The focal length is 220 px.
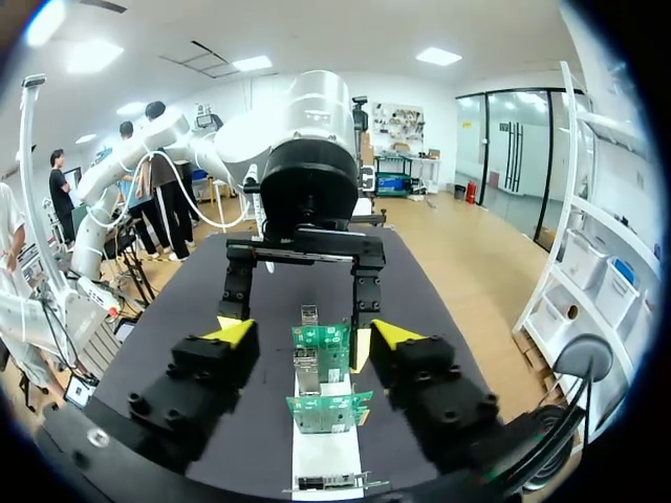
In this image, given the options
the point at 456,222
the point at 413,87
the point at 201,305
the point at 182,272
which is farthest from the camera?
the point at 413,87

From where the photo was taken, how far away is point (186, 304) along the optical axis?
16.82 inches

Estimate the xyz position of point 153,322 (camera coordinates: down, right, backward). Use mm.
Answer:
(172, -372, -363)

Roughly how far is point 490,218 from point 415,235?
5.693 feet

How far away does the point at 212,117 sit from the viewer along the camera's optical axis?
3253 mm

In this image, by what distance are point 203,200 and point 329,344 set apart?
4093mm

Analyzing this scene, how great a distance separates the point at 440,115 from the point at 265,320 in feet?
15.46

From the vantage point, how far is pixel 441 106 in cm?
328.3

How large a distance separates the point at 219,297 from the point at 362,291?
397 mm

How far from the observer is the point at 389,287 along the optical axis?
474 mm

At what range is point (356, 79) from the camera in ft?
10.14

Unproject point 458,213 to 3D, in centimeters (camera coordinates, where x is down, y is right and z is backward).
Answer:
(-49.0, 213.0, -295.8)

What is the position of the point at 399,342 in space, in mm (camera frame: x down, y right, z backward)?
(40, 32, -80)

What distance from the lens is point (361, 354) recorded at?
15.7cm

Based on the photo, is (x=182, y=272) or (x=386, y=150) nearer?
(x=182, y=272)

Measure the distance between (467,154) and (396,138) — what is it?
5.071ft

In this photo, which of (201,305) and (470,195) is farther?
(470,195)

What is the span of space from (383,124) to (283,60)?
2.10 m

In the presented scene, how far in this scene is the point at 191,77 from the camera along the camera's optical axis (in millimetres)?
2499

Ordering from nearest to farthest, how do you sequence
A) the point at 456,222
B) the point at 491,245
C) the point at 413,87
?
the point at 491,245 < the point at 456,222 < the point at 413,87

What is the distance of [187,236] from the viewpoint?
88.53 inches

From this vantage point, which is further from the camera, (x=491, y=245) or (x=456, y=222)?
(x=456, y=222)

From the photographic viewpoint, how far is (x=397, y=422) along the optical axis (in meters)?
0.21
